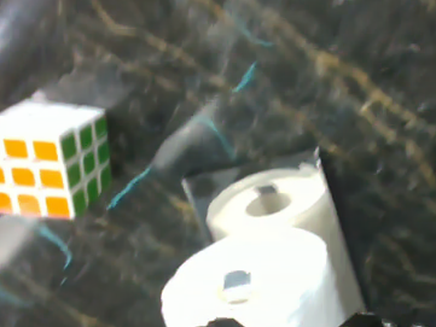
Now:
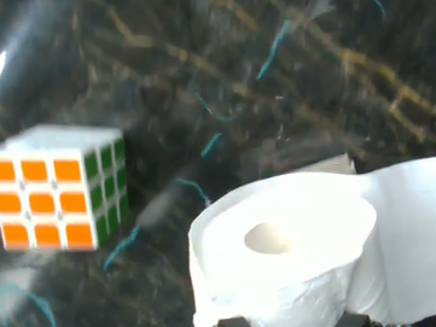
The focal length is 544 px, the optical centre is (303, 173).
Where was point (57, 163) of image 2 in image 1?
[36, 144]
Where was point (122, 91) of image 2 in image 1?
[105, 73]
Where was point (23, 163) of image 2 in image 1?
[5, 141]
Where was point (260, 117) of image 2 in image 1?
[236, 107]
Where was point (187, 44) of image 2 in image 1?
[167, 35]
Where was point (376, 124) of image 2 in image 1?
[347, 123]
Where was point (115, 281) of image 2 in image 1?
[100, 241]
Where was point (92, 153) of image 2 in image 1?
[70, 135]
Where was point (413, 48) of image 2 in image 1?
[387, 54]
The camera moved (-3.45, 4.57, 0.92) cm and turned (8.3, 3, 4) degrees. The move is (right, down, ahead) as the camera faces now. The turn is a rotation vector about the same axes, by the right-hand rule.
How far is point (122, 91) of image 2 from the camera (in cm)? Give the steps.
Match in image 1: (105, 73)
Lens distortion: small
Corrected for the turn = (105, 73) rotated by (-8.3, -3, -4) degrees = (71, 167)
Shift in y = 167 - 91 = 76 px
Pixels from centre = 167 - 173 = -6 px
Depth = (focal length * move down - pixels from centre * move ahead) / shift = (544 * 4.57 - (-6) * 0.92) / 76 = (2486.08 - (-5.52)) / 76 = 2491.6 / 76 = 32.8 cm
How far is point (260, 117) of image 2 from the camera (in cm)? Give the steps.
Match in image 1: (236, 107)
Lens distortion: small
Corrected for the turn = (236, 107) rotated by (-8.3, -3, -4) degrees = (206, 192)
Shift in y = 192 - 117 = 75 px
Pixels from centre = 192 - 173 = 19 px
Depth = (focal length * move down - pixels from centre * move ahead) / shift = (544 * 4.57 - 19 * 0.92) / 75 = (2486.08 - 17.48) / 75 = 2468.6 / 75 = 32.9 cm
